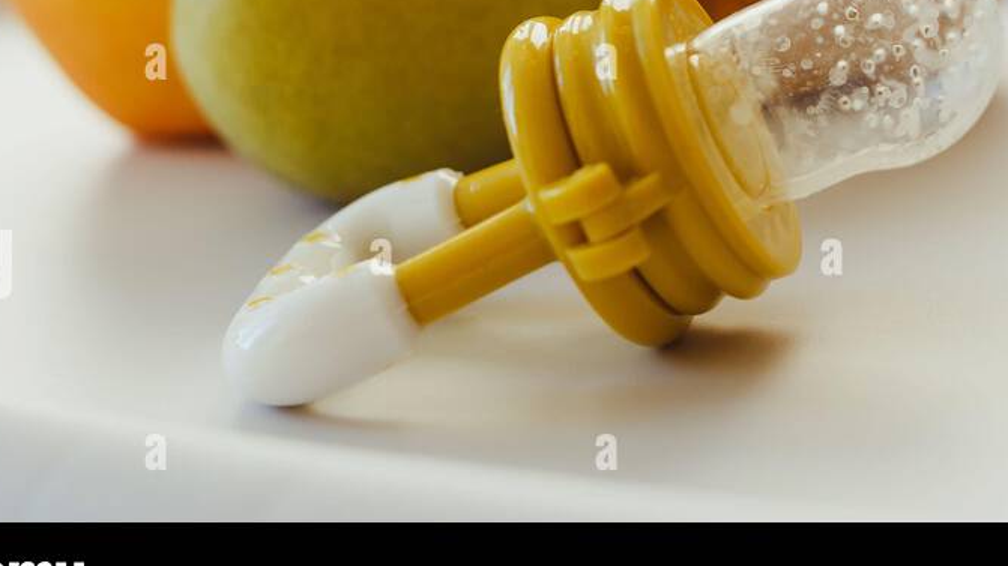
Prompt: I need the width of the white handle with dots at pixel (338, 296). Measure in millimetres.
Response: Somewhere near 18 millimetres.

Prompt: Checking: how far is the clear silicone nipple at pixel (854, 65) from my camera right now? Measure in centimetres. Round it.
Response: The clear silicone nipple at pixel (854, 65) sits about 32 centimetres away.

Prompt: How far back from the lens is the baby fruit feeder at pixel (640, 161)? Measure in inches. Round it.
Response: Close to 12 inches.

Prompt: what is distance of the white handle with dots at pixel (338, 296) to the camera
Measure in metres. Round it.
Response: I'd estimate 0.29 metres.

